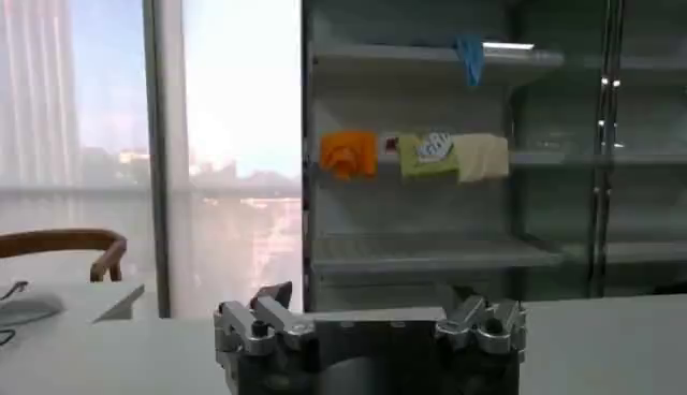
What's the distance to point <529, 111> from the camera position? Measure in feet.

4.9

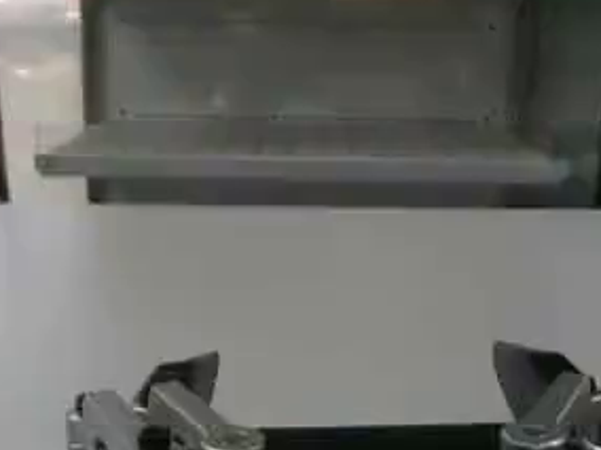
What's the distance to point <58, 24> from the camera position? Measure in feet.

5.0

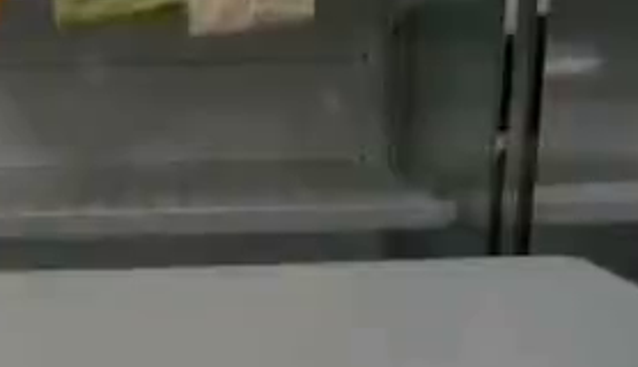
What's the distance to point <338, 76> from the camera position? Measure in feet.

5.1

